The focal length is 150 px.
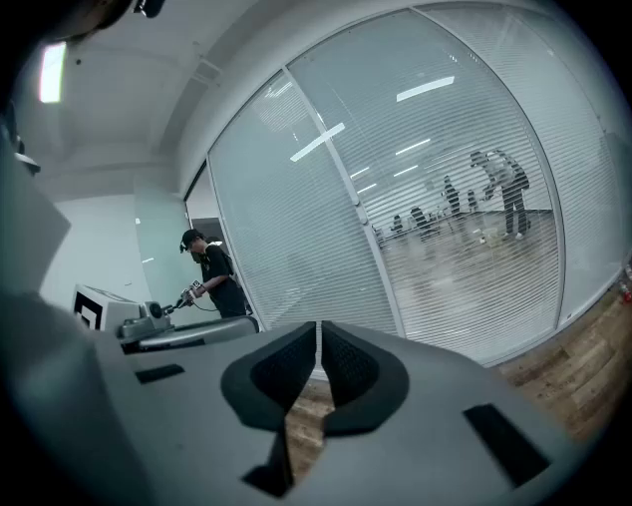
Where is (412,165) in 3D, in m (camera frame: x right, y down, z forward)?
(0.482, -0.439, 0.613)

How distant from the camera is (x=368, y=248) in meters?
0.796

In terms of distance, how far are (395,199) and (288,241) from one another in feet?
2.333

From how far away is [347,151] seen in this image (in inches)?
29.22

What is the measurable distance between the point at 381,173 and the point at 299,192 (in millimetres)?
504

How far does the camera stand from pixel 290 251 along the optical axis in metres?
1.039

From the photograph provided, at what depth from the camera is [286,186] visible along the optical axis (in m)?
0.960

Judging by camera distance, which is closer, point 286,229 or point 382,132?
point 382,132

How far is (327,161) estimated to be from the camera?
804mm

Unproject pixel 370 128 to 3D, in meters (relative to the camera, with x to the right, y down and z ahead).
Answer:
(0.297, -0.683, 0.655)

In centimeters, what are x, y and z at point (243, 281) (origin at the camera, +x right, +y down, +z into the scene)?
(-69.9, 28.2, 136.7)

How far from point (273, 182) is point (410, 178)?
0.871 meters

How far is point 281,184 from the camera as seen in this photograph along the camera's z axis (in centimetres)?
97.5

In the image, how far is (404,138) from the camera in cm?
59.5

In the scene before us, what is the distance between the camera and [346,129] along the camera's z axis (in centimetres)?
71.4

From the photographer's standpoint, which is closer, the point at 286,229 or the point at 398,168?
the point at 398,168

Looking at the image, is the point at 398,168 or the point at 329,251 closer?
the point at 398,168

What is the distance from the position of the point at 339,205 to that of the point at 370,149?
35.4 cm

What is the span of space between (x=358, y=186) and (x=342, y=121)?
1.396ft

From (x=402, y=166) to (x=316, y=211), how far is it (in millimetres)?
537

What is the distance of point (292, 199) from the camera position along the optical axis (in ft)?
3.138
